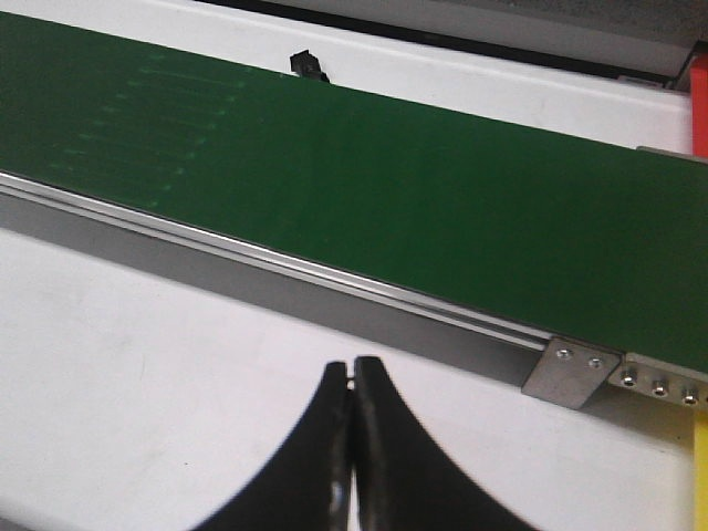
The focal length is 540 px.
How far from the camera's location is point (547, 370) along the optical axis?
0.964 feet

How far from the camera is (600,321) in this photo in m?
0.273

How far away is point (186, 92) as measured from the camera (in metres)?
0.381

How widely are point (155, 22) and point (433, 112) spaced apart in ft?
1.149

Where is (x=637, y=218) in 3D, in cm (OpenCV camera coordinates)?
(16.4, -2.0, 31.3)

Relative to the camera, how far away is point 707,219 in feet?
1.027

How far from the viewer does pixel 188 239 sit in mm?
318

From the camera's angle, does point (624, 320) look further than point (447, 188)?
No

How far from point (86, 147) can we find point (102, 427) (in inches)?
6.77

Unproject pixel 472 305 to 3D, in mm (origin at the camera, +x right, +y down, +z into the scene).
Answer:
(62, 27, 279)

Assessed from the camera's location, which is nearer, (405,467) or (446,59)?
(405,467)

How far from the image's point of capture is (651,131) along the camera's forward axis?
459mm

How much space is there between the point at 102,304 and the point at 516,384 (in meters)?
0.268

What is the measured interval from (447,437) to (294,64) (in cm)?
35.3

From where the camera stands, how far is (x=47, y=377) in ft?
1.088

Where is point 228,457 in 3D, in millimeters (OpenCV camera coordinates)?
(-68, 114, 305)

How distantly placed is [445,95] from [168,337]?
12.31 inches

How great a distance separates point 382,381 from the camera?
102 millimetres

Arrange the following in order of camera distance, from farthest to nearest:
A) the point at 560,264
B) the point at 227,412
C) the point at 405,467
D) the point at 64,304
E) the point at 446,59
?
the point at 446,59, the point at 64,304, the point at 227,412, the point at 560,264, the point at 405,467

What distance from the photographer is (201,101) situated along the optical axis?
37.6cm

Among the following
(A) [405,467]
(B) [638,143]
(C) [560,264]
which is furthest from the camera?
(B) [638,143]

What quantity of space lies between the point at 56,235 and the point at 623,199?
363 mm
